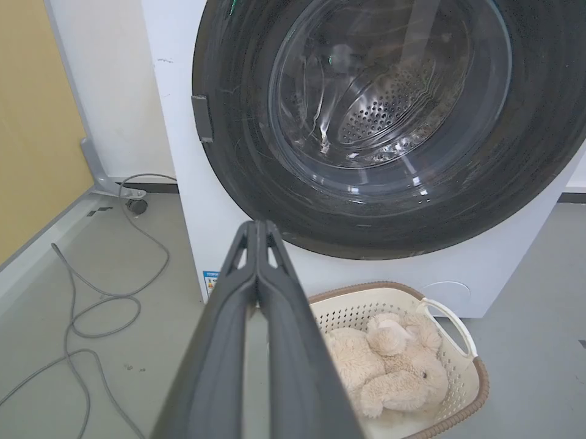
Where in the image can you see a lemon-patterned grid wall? not found
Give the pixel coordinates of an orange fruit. orange fruit not visible
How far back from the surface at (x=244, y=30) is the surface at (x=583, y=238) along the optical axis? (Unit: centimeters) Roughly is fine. 62 centimetres
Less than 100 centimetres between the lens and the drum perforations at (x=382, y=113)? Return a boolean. true
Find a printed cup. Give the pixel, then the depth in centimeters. printed cup not found
